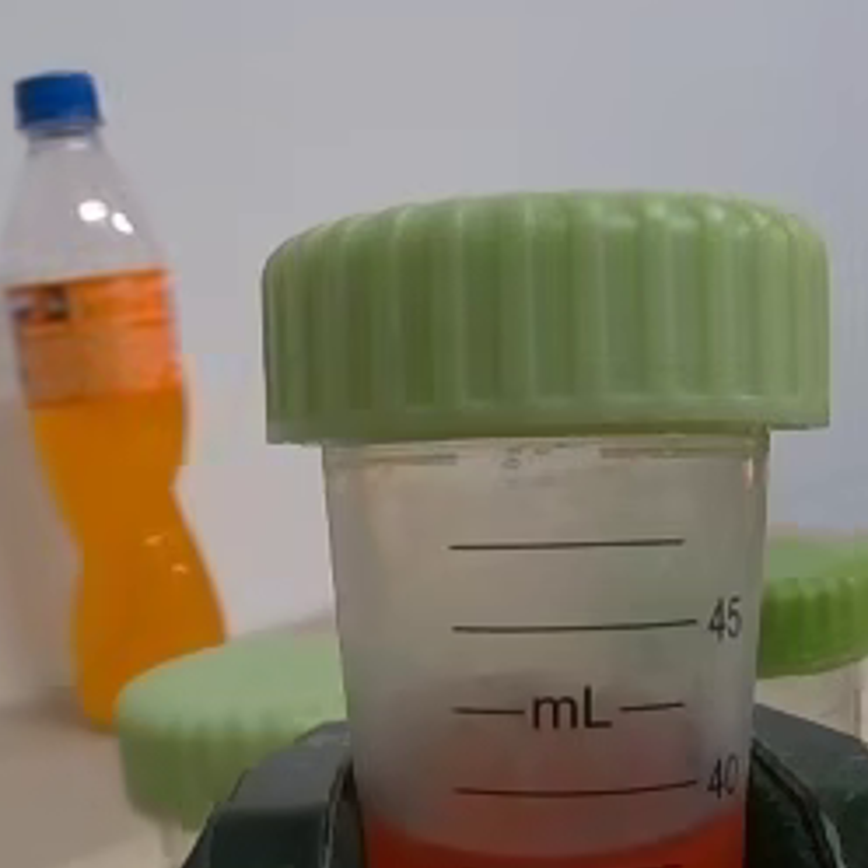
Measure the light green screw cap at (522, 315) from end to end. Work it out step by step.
Physical size ≈ 3.1 cm
Opposite edges: (264, 325), (827, 305)
Size in pixels = sqrt((827 - 264)^2 + (325 - 305)^2) = 563 px
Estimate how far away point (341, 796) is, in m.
0.09
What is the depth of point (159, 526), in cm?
53.6
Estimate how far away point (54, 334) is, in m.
0.50
